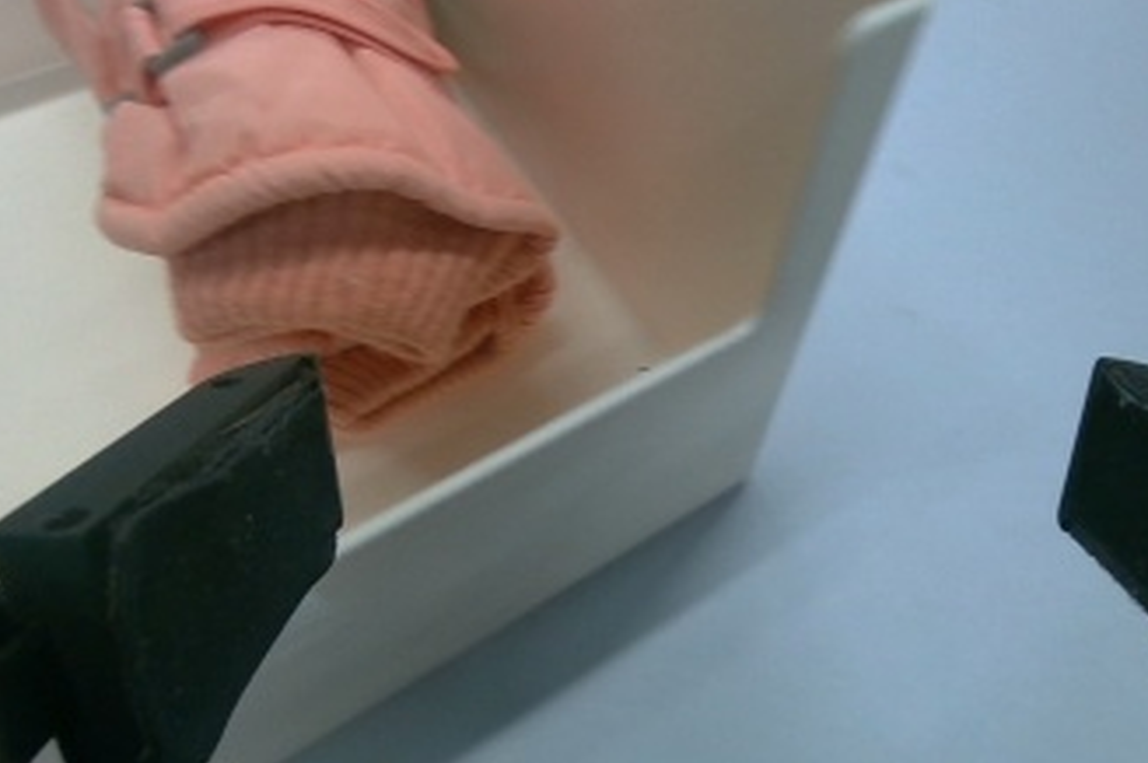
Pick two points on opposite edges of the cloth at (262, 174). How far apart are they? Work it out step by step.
Physical span: about 8.5 cm
Edge pixels: (132, 251), (454, 61)
Apparent span = sqrt((454 - 132)^2 + (251 - 61)^2) = 374 px
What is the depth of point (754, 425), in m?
0.186
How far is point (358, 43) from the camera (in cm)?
16.6
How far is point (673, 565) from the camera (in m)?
0.208
